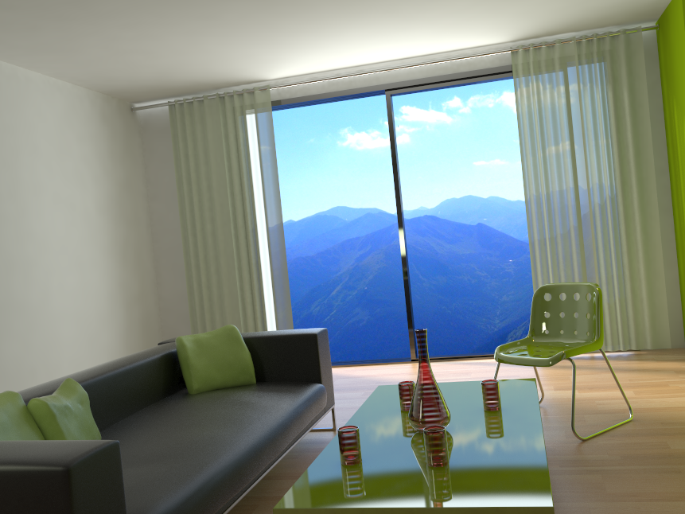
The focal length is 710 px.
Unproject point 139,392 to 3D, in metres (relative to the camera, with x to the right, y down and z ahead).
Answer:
(-1.02, 0.68, 3.56)

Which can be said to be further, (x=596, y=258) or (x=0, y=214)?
(x=596, y=258)

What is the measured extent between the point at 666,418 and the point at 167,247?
464 centimetres

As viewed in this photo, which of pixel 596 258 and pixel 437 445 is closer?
pixel 437 445

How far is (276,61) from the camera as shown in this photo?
5.71m

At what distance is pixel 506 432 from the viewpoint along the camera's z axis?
2.65 meters

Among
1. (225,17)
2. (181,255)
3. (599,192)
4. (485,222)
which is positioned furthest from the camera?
(485,222)

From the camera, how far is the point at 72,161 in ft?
18.7

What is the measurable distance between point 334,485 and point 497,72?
4.59m

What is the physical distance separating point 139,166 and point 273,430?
14.0 ft

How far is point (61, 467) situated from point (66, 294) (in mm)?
3942

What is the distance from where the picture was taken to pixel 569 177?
5749 mm

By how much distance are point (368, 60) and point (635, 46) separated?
2.14 metres

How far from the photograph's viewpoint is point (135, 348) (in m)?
6.36

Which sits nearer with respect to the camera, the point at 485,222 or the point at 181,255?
the point at 181,255

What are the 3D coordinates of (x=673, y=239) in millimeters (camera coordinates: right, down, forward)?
(2684, -139, 5720)

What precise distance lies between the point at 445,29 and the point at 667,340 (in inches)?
119

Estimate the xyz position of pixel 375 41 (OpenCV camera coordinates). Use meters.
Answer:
(0.26, -1.66, 5.42)

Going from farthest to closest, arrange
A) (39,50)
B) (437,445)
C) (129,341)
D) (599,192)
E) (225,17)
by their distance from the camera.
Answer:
(129,341)
(599,192)
(39,50)
(225,17)
(437,445)

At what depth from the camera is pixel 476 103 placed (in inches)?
476

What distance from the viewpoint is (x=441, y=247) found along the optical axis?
40.4 ft

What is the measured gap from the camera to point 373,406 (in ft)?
10.8

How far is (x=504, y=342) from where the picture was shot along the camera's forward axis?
12.2 meters
